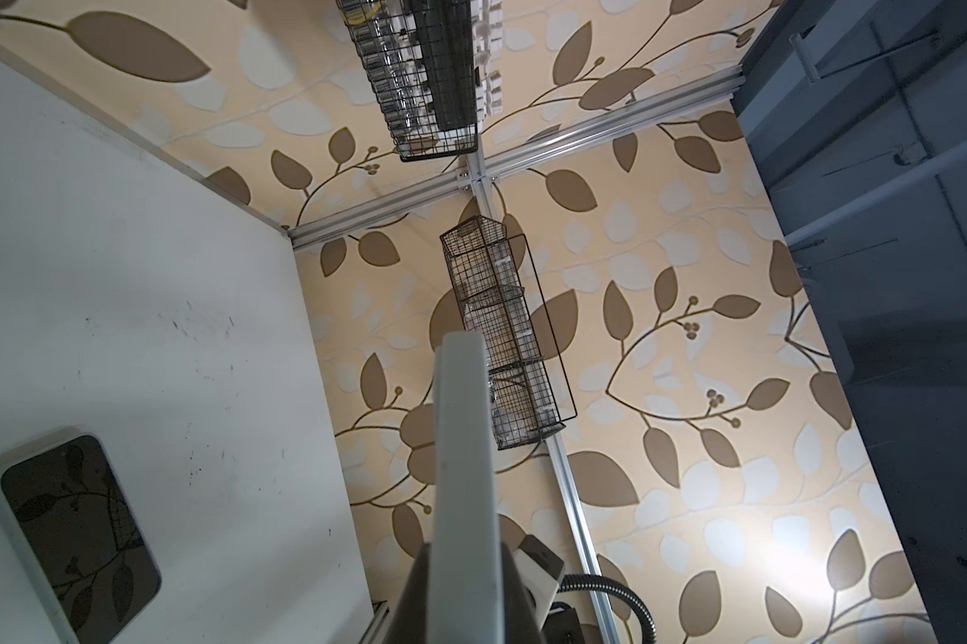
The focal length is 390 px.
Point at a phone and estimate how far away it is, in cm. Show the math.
Location: (56, 497)
Opposite edges: (36, 454), (123, 627)
Size in pixels = √((123 − 36)² + (627 − 454)²) = 194 px
Actual size ≈ 14.5 cm
Depth = focal length × actual size / size in pixels = 390 × 14.5 / 194 = 29.1 cm
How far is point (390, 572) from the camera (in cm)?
78.1
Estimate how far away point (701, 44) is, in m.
0.662
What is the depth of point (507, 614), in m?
0.070
